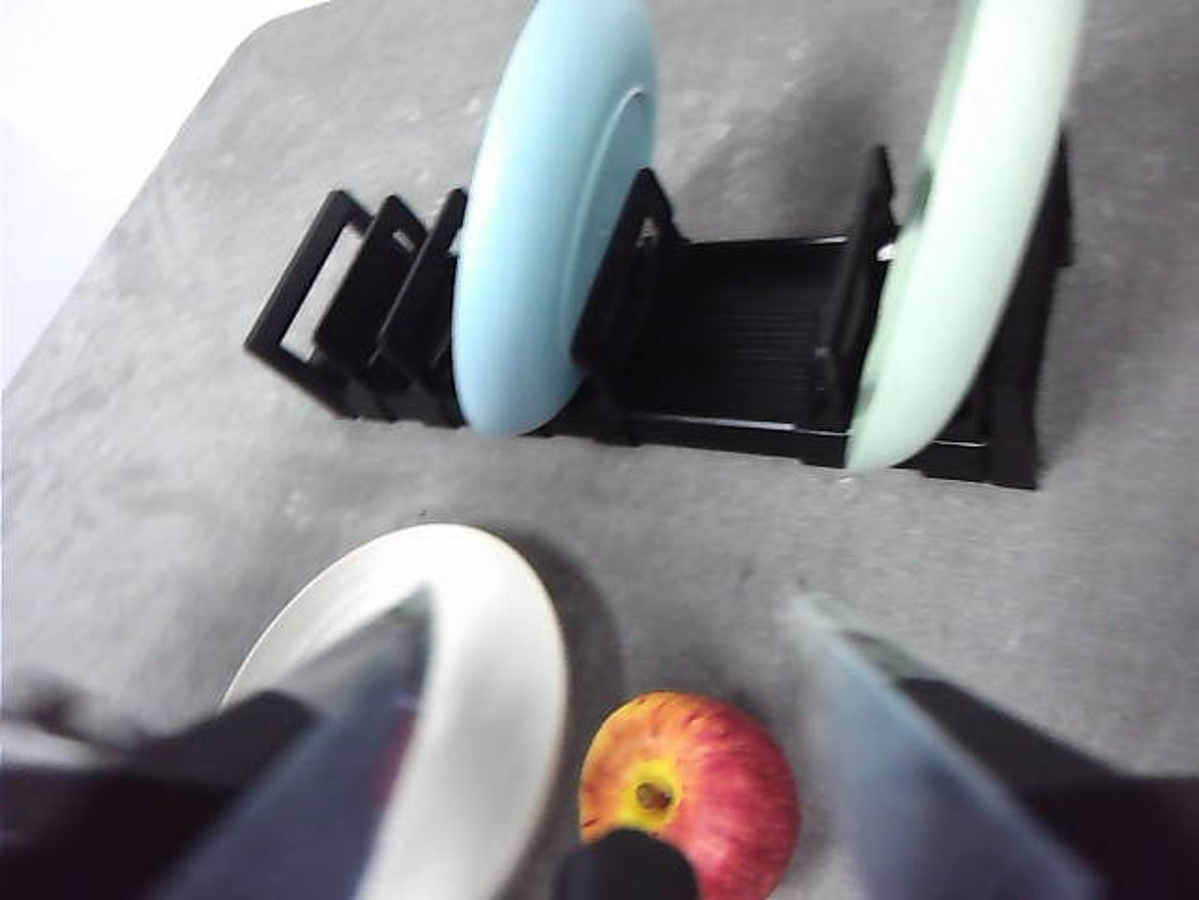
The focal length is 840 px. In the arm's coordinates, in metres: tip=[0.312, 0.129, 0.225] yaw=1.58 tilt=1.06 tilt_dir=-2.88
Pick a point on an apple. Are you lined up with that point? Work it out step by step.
Apple: pixel (703, 790)
Going straight down, the gripper lands at: (861, 863)
Offset right in the image ≈ -0.035 m
Offset up in the image ≈ 0.012 m
Image right, in the arm's axes = (cos(yaw), sin(yaw)) = (cos(1.58), sin(1.58)) = (-0.009, 1.000)
Image up, in the arm's axes = (-sin(yaw), cos(yaw)) = (-1.000, -0.009)
Move = offset right · image right + offset up · image up = -0.035 · (-0.009, 1.000) + 0.012 · (-1.000, -0.009) = (-0.012, -0.035) m
New position = tip + move = (0.312, 0.129) + (-0.012, -0.035) = (0.300, 0.094) m
Distance to move = √((-0.012)² + (-0.035)²) = 0.037 m
Lined up (within 0.02 m)? 0.037 ≥ 0.02, so no
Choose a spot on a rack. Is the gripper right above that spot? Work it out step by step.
Rack: pixel (729, 357)
Going straight down, the gripper lands at: (861, 863)
Offset right in the image ≈ -0.023 m
Offset up in the image ≈ 0.225 m
Image right, in the arm's axes = (cos(yaw), sin(yaw)) = (cos(1.58), sin(1.58)) = (-0.009, 1.000)
Image up, in the arm's axes = (-sin(yaw), cos(yaw)) = (-1.000, -0.009)
Move = offset right · image right + offset up · image up = -0.023 · (-0.009, 1.000) + 0.225 · (-1.000, -0.009) = (-0.225, -0.025) m
New position = tip + move = (0.312, 0.129) + (-0.225, -0.025) = (0.087, 0.104) m
Distance to move = √((-0.225)² + (-0.025)²) = 0.226 m
Lined up (within 0.02 m)? 0.226 ≥ 0.02, so no
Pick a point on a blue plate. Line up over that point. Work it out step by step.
Blue plate: pixel (555, 207)
Going straight down, the gripper lands at: (861, 863)
Offset right in the image ≈ -0.044 m
Offset up in the image ≈ 0.182 m
Image right, in the arm's axes = (cos(yaw), sin(yaw)) = (cos(1.58), sin(1.58)) = (-0.009, 1.000)
Image up, in the arm's axes = (-sin(yaw), cos(yaw)) = (-1.000, -0.009)
Move = offset right · image right + offset up · image up = -0.044 · (-0.009, 1.000) + 0.182 · (-1.000, -0.009) = (-0.182, -0.046) m
New position = tip + move = (0.312, 0.129) + (-0.182, -0.046) = (0.130, 0.083) m
Distance to move = √((-0.182)² + (-0.046)²) = 0.188 m
Lined up before the move (within 0.02 m)? 0.188 ≥ 0.02, so no
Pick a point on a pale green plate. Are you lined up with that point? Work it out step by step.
Pale green plate: pixel (958, 225)
Going straight down, the gripper lands at: (861, 863)
Offset right in the image ≈ 0.072 m
Offset up in the image ≈ 0.110 m
Image right, in the arm's axes = (cos(yaw), sin(yaw)) = (cos(1.58), sin(1.58)) = (-0.009, 1.000)
Image up, in the arm's axes = (-sin(yaw), cos(yaw)) = (-1.000, -0.009)
Move = offset right · image right + offset up · image up = 0.072 · (-0.009, 1.000) + 0.110 · (-1.000, -0.009) = (-0.111, 0.071) m
New position = tip + move = (0.312, 0.129) + (-0.111, 0.071) = (0.201, 0.200) m
Distance to move = √((-0.111)² + 0.071²) = 0.132 m
Lined up (within 0.02 m)? 0.132 ≥ 0.02, so no
